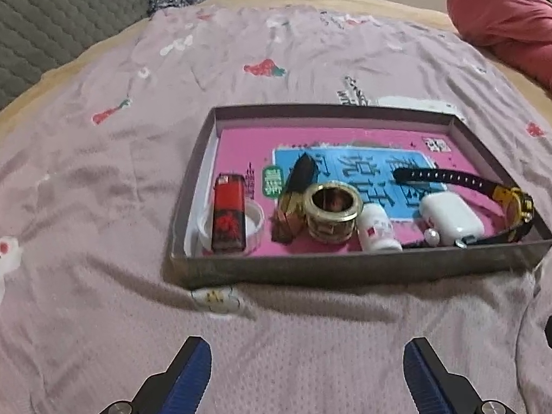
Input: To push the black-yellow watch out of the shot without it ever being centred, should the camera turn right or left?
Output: left
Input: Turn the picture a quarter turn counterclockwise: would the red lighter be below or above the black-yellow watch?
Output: below
